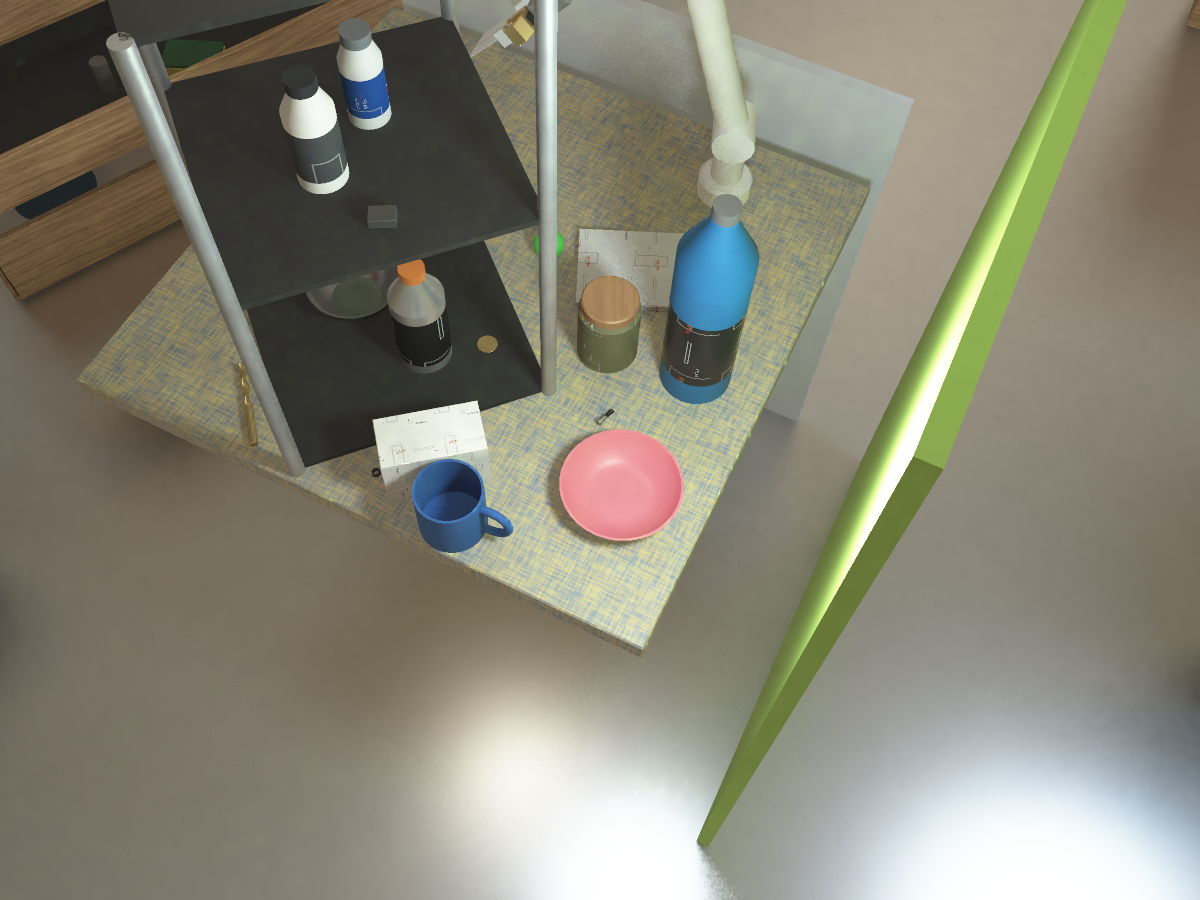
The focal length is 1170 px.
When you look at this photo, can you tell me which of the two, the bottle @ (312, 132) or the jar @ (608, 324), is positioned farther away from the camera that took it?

jar

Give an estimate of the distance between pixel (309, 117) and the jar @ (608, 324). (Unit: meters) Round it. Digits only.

0.4

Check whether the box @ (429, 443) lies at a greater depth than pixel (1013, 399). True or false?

False.

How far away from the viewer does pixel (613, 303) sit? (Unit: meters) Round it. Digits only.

1.4

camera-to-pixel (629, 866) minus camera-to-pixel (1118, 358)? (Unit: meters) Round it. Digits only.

-0.5

